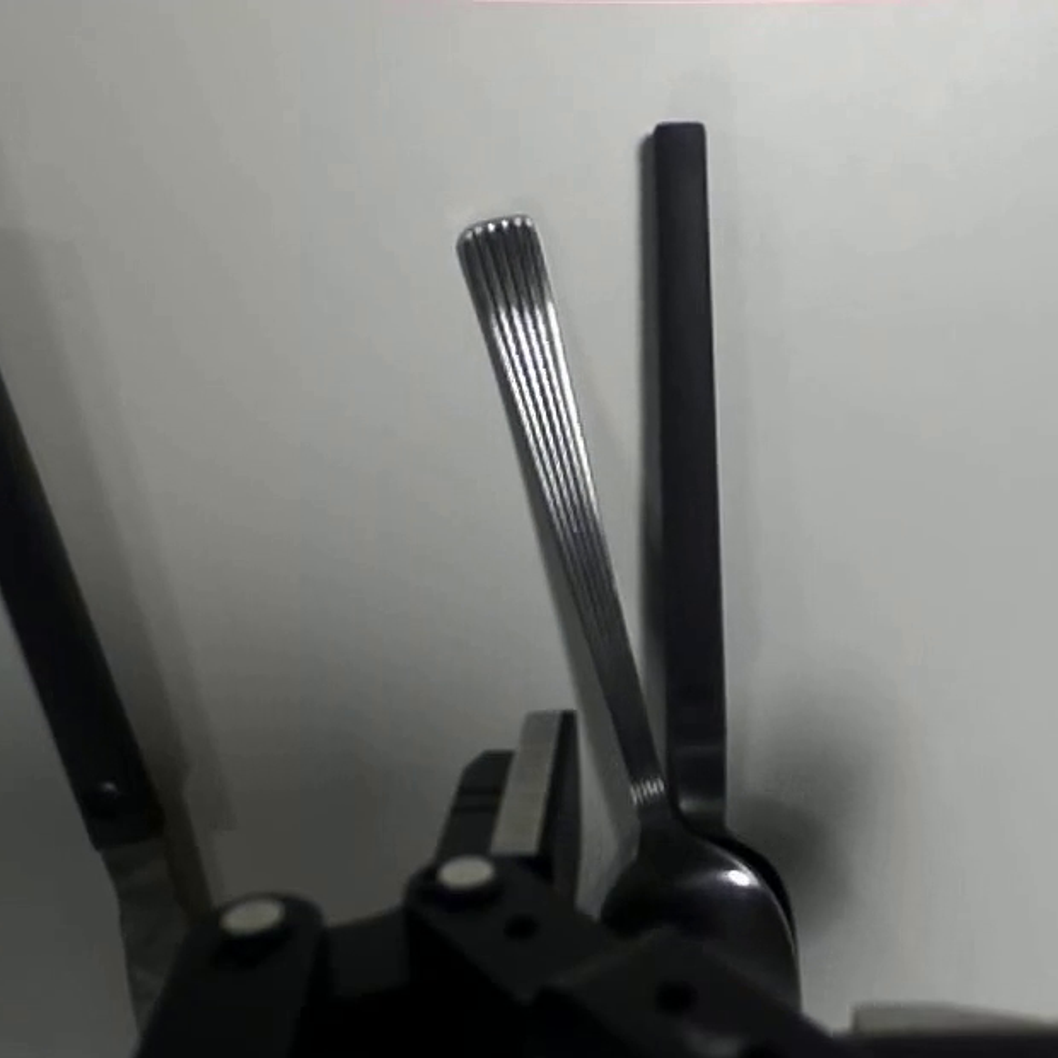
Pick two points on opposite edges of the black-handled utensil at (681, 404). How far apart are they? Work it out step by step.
Physical span ≈ 13.7 cm
Edges: (651, 136), (731, 850)
Span in pixels = √((731 − 651)² + (850 − 136)²) = 718 px
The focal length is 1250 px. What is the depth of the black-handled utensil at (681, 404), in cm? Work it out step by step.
Distance = focal length × physical span ÷ span in pixels = 1250 × 13.7 ÷ 718 = 23.9 cm
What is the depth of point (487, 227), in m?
0.219
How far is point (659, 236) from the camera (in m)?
0.222
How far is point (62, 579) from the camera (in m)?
0.222
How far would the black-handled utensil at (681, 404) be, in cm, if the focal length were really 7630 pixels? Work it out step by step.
Distance = focal length × physical span ÷ span in pixels = 7630 × 13.7 ÷ 718 = 145.6 cm
